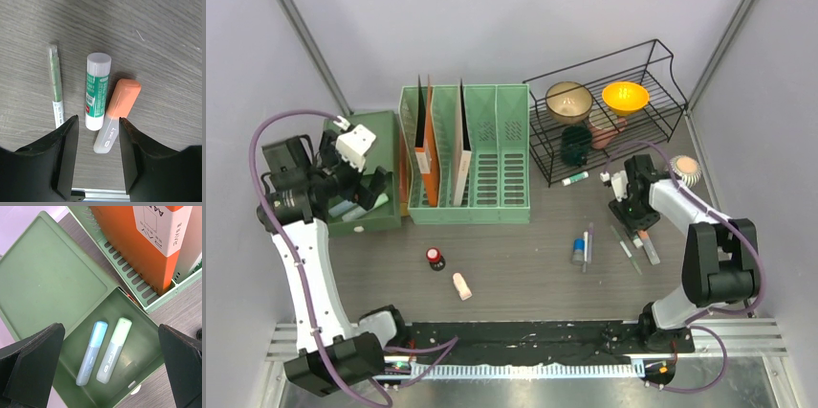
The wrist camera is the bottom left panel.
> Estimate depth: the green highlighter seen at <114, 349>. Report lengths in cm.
Its depth is about 27.7 cm.
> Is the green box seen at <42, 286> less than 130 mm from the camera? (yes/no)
no
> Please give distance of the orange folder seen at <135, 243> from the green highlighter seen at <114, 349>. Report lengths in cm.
Straight line: 18.2 cm.
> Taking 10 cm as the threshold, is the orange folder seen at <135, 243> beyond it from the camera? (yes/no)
yes
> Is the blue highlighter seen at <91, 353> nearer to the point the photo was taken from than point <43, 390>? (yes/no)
no
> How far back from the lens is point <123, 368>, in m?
Looks like 0.285 m.
